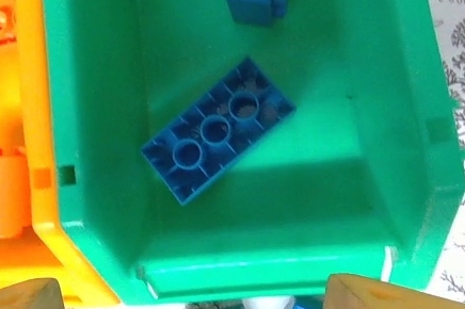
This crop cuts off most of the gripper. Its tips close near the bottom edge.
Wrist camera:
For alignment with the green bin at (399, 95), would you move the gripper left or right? Right.
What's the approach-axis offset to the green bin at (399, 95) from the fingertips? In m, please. Around 0.049 meters.
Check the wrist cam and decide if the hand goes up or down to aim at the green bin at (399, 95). Up.
